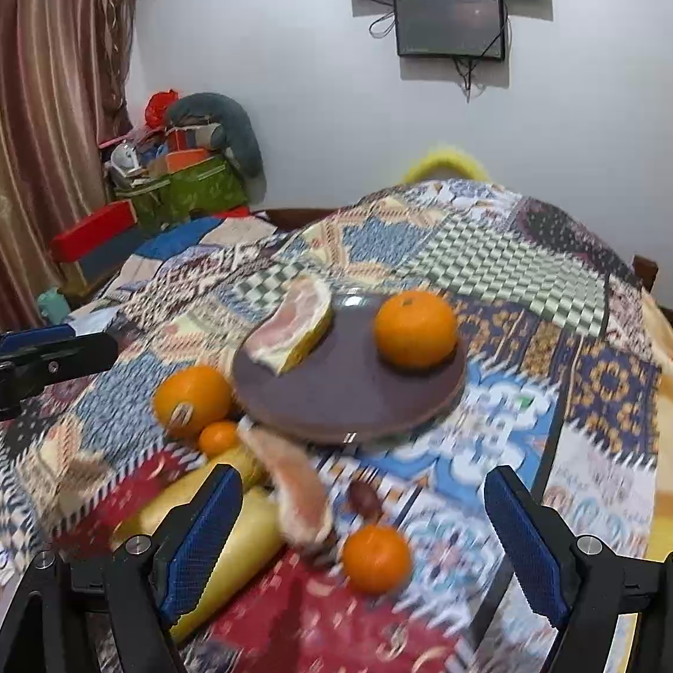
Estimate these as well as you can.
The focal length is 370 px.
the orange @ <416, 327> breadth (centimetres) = 6.3
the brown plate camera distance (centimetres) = 27.9
